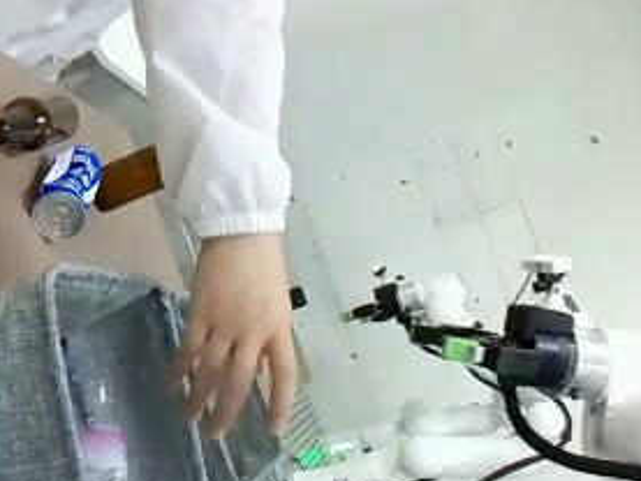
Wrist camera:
Query: Quick one: depth of pixel <614, 375>? (in meters) Number only.
Result: 0.89
Query: Measure how much further back pixel <510, 42> is relative to pixel <105, 410>. (in meters) Number only.
Result: 2.91
Query: Find the distance between pixel <413, 415> and the camera. (in meters) Number only.
Result: 2.59
